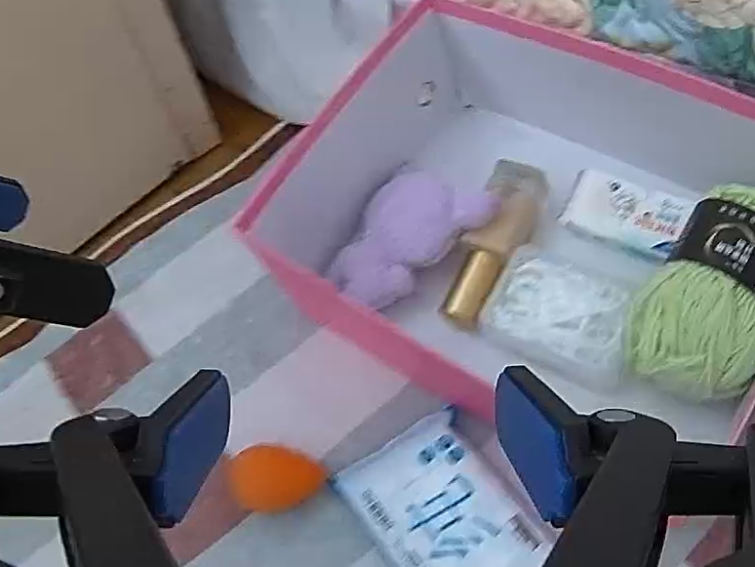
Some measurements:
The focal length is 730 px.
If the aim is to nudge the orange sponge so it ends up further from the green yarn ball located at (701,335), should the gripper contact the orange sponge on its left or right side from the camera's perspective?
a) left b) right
b
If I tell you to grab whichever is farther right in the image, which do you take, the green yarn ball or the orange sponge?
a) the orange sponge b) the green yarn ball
b
